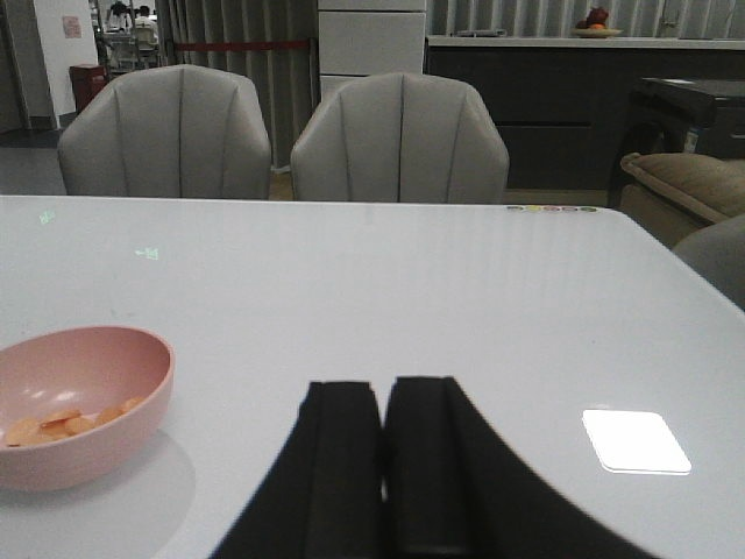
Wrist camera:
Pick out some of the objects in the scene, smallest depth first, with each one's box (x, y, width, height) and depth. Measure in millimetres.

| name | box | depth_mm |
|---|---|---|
| orange food piece | [5, 417, 36, 29] | 348 |
| orange food piece | [19, 432, 37, 14] | 354 |
| orange food piece | [40, 420, 29, 17] | 368 |
| orange food piece | [64, 417, 30, 17] | 376 |
| orange food piece | [42, 409, 39, 17] | 382 |
| orange food piece | [94, 406, 28, 21] | 390 |
| pink bowl | [0, 326, 173, 165] | 420 |
| gray chair | [673, 214, 72, 96] | 687 |
| brown cushion | [620, 153, 125, 69] | 1335 |
| gray chair | [291, 73, 218, 131] | 1356 |
| gray chair | [58, 65, 212, 134] | 1410 |
| black appliance | [609, 78, 136, 128] | 1882 |

